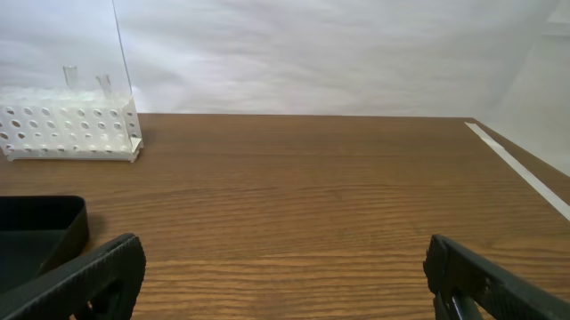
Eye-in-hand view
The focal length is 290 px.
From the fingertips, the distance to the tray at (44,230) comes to 13.4 in.
